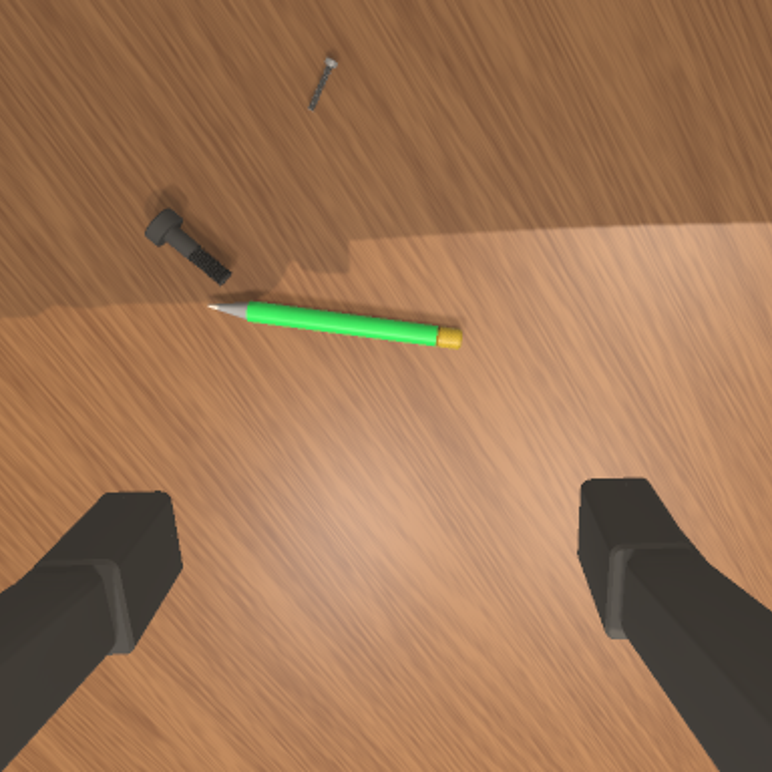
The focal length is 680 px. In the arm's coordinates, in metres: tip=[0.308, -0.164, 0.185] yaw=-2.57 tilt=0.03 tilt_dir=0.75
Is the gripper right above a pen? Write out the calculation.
Pen: at (344, 324)
Where the gripper would land: (427, 288)
Gap right in the image: about -0.036 m
Gap up in the image: about -0.013 m
Image right, in the arm's axes = (cos(yaw), sin(yaw)) = (cos(-2.57), sin(-2.57)) = (-0.841, -0.541)
Image up, in the arm's axes = (-sin(yaw), cos(yaw)) = (0.541, -0.841)
Move = gap right * image right + gap up * image up = -0.036 * (-0.841, -0.541) + (-0.013) * (0.541, -0.841) = (0.023, 0.030) m
Goal = tip + move = (0.308, -0.164) + (0.023, 0.030) = (0.331, -0.134) m
Length of the move = sqrt(0.023^2 + 0.030^2) = 0.038 m
Lined up (within 0.02 m)? 0.038 >= 0.02, so no
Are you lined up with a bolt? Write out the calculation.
Bolt: at (322, 83)
Where the gripper would land: (427, 288)
Gap right in the image: about -0.038 m
Gap up in the image: about 0.080 m
Image right, in the arm's axes = (cos(yaw), sin(yaw)) = (cos(-2.57), sin(-2.57)) = (-0.841, -0.541)
Image up, in the arm's axes = (-sin(yaw), cos(yaw)) = (0.541, -0.841)
Move = gap right * image right + gap up * image up = -0.038 * (-0.841, -0.541) + 0.080 * (0.541, -0.841) = (0.075, -0.047) m
Goal = tip + move = (0.308, -0.164) + (0.075, -0.047) = (0.383, -0.211) m
Length of the move = sqrt(0.075^2 + (-0.047)^2) = 0.089 m
Lined up (within 0.02 m)? 0.089 >= 0.02, so no
